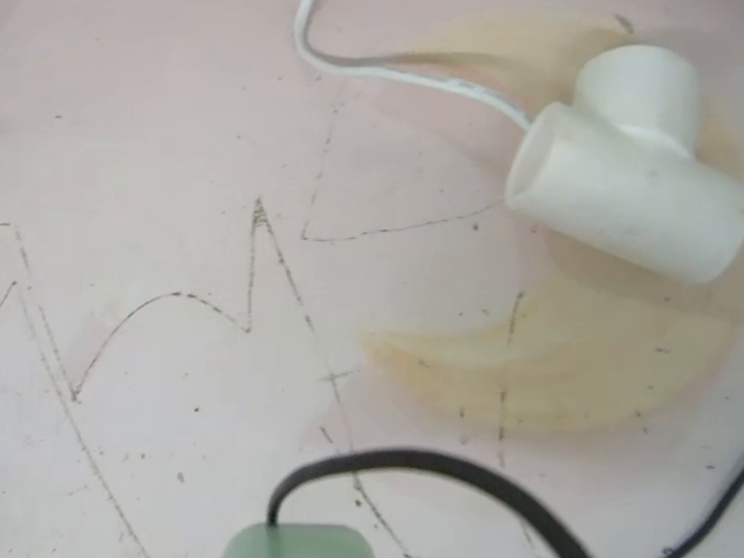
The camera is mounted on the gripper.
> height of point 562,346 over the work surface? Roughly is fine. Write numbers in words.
zero centimetres
